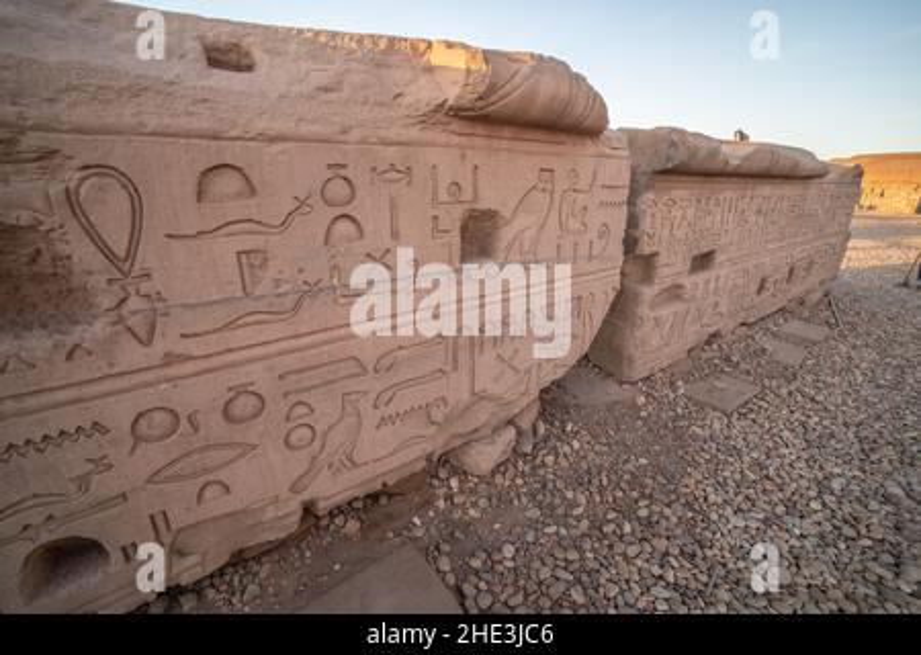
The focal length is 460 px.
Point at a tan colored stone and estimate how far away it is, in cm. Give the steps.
Pixel: (719, 242)
Edge pixels: (590, 351), (821, 162)
Apparent span = sqrt((821 - 590)^2 + (351 - 162)^2) = 298 px
Physical span: about 170.0 cm
Depth = focal length * physical span / apparent span = 460 * 170.0 / 298 = 262.4 cm
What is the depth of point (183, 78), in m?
1.072
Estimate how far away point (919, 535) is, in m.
1.603
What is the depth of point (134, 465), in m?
1.174
